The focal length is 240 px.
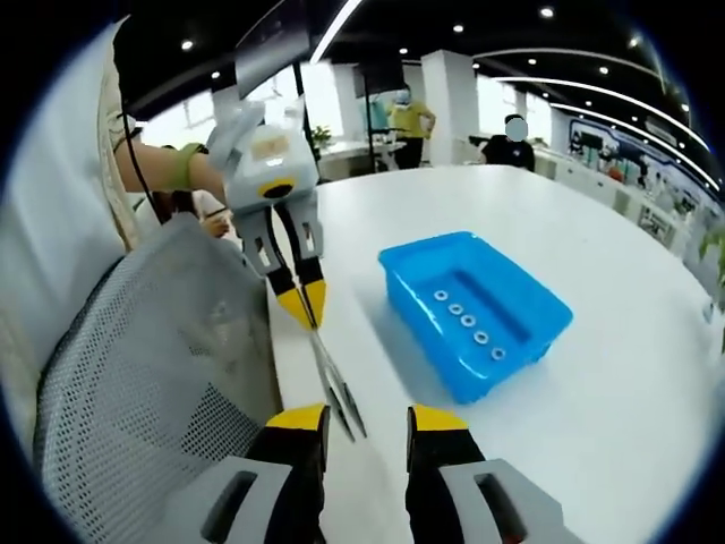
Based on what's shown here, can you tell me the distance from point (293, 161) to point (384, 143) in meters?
2.23

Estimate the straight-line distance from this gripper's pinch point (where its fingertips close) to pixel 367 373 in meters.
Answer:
0.07

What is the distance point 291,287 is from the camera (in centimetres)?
21.4

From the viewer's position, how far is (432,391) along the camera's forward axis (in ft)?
0.58

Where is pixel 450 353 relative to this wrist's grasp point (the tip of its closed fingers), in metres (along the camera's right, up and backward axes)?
(0.053, 0.019, -0.026)

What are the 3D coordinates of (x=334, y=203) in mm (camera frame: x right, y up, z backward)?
(-78, 216, -569)

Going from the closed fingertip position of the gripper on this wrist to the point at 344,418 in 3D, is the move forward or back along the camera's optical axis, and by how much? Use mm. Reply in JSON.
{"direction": "forward", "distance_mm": 39}

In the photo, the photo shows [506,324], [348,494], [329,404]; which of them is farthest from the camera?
[506,324]

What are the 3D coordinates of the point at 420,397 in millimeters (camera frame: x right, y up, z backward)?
(44, -86, -173)

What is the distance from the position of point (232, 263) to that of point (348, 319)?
0.551ft

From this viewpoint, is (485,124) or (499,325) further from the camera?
(485,124)

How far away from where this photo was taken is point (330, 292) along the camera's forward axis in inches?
11.32

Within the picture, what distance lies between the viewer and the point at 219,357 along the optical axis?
0.21 meters

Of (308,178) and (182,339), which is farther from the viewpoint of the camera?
(182,339)

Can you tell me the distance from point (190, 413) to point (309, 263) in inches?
7.08

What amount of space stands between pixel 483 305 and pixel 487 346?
0.180 feet

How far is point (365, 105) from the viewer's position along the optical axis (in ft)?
5.28

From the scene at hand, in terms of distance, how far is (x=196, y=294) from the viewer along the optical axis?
0.21m

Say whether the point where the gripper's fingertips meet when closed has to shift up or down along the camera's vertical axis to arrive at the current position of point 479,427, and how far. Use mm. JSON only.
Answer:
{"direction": "down", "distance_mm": 42}

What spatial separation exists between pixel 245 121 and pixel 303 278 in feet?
0.48

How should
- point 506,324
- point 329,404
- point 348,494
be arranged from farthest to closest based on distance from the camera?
point 506,324 → point 329,404 → point 348,494

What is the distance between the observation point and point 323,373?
20.0 centimetres

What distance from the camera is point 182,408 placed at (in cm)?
14.0

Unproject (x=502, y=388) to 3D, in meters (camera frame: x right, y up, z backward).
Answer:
(0.115, -0.083, -0.165)

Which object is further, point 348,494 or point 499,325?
point 499,325

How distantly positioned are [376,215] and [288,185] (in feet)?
1.10

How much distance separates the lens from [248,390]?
20.7 cm
